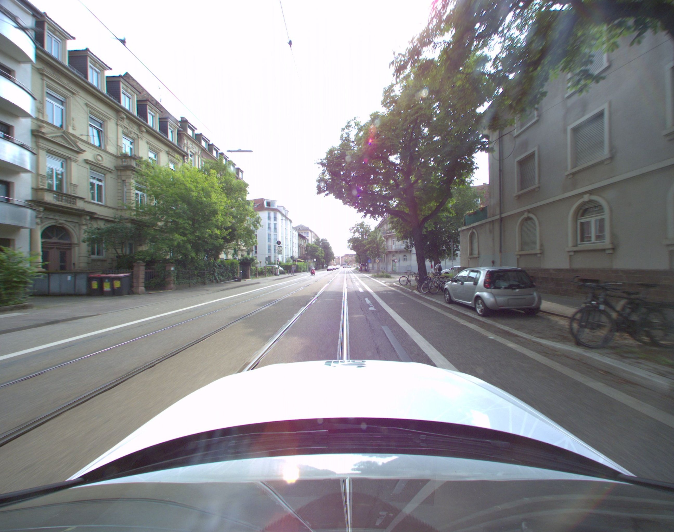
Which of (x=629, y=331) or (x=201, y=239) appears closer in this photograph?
(x=629, y=331)

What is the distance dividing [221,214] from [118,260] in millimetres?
7248

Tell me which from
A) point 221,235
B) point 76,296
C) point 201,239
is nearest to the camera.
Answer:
point 76,296

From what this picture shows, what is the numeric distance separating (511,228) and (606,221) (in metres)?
5.07

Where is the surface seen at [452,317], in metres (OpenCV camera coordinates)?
(3.28, 1.56, 7.49)

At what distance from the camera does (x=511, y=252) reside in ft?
44.6

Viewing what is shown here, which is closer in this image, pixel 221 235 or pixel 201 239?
pixel 201 239

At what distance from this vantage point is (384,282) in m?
24.1

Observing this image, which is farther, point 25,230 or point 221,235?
point 221,235

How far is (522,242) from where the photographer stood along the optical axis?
42.4ft

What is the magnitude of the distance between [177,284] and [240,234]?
7197 mm

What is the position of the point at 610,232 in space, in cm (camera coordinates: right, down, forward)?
(907, -107, 851)

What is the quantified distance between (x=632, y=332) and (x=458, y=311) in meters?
4.43

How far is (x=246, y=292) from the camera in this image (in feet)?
50.6

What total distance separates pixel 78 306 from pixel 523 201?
20269 mm

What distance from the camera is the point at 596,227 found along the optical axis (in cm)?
947

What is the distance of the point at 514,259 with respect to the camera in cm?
1340

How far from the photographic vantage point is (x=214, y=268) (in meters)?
21.5

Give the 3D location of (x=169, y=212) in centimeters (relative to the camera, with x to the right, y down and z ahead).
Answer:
(-1071, -321, 1570)

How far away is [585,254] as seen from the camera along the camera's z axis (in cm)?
946

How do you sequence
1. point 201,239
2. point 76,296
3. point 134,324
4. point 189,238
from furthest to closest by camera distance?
1. point 201,239
2. point 189,238
3. point 76,296
4. point 134,324

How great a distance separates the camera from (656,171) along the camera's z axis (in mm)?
7176

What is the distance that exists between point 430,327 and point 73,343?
7723 mm
